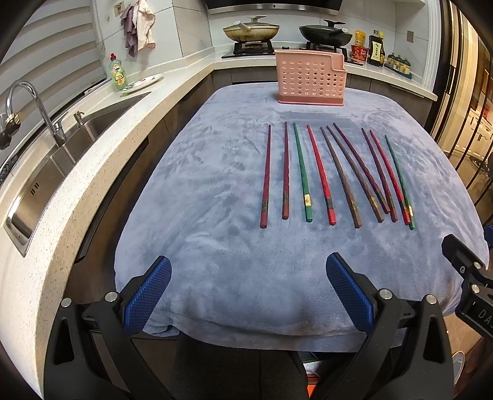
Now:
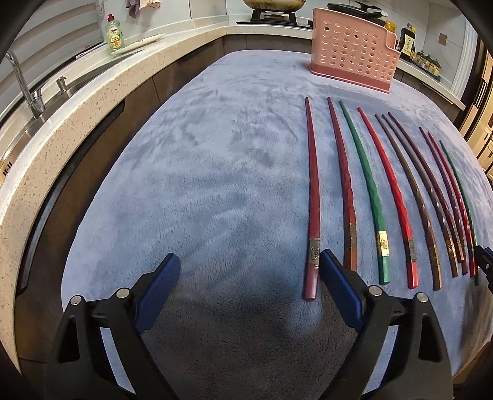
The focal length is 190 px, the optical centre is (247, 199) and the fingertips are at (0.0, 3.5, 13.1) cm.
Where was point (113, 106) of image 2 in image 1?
[141, 142]
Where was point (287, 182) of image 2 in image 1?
[252, 177]
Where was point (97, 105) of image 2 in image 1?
[130, 142]
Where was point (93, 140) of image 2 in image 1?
[129, 166]
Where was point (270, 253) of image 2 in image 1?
[242, 208]
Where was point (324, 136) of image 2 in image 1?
[277, 149]
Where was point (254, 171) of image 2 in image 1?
[234, 173]
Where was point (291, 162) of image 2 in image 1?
[255, 166]
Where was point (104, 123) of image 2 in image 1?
[136, 154]
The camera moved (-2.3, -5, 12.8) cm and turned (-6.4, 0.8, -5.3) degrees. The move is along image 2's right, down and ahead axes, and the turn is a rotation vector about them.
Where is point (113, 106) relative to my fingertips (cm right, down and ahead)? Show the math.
Match in image 1: (141, 142)
Lens distortion: too large to triangulate
Estimated depth ≈ 19.1 cm
Right of the camera ≈ -18.6 cm
Down from the camera ≈ -13.0 cm
From the fingertips = (right, down, depth) − fingertips = (-18.6, -13.0, 19.1) − (0.0, 3.5, 13.1) = (-18.6, -16.5, 6.0) cm
Would the fingertips close on that exact spot? no
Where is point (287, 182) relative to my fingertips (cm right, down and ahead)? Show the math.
Match in image 1: (252, 177)
Lens distortion: small
Corrected for the turn = (252, 177) rotated by (6.4, -0.8, 5.3) degrees = (252, 156)
Shift in x = 252 − 287 = -35 px
Pixels from centre = 252 − 247 = 5 px
Depth = (focal length × move right − pixels from centre × move ahead) / shift = (190 × (-2.3) − 5 × 12.8) / (-35) = (-437 − 64) / (-35) = -501 / (-35) = 14.3 cm
Right of the camera = (x − centre x) × depth / focal length = (287 − 247) × 14.3 / 190 = 3.0 cm
Down from the camera = (y − centre y) × depth / focal length = (182 − 199) × 14.3 / 190 = -1.3 cm
From the fingertips = (right, down, depth) − fingertips = (3.0, -1.3, 14.3) − (0.0, 3.5, 13.1) = (3.0, -4.8, 1.2) cm
Would the fingertips close on that exact spot? no
